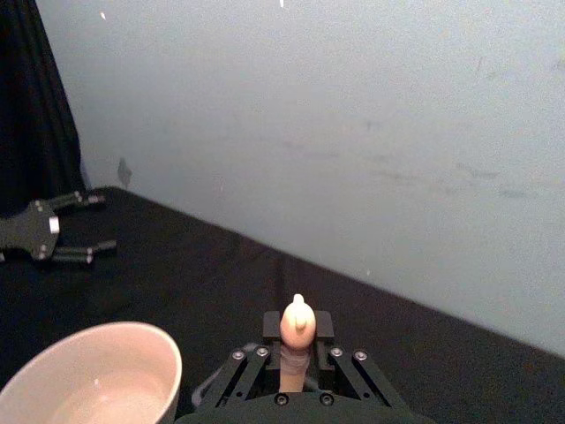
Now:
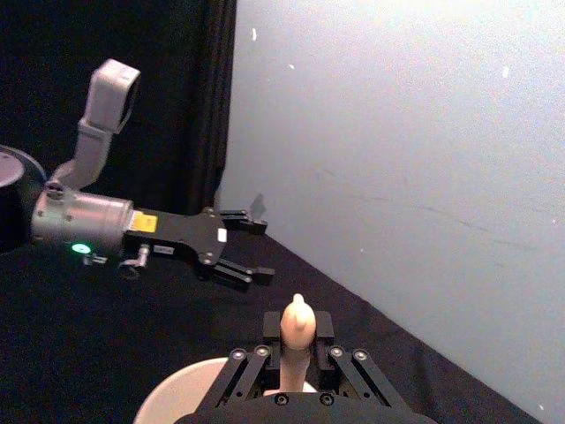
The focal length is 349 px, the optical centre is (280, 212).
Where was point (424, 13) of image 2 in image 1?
out of view
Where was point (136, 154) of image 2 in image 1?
out of view
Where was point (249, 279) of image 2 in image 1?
[90, 259]
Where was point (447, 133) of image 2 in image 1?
[256, 66]
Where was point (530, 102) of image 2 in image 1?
[308, 27]
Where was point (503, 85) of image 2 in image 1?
[285, 12]
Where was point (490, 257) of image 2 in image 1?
[312, 170]
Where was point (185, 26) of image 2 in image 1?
out of view
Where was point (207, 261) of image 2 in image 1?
[41, 256]
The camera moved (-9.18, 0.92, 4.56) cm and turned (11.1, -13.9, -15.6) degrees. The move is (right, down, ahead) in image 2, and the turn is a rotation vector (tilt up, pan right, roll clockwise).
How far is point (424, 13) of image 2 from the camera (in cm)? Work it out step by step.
Same point in image 1: out of view, so can't triangulate
Depth ≈ 47.9 cm
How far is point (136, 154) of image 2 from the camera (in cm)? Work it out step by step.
Same point in image 1: out of view, so can't triangulate
Depth ≈ 92.7 cm
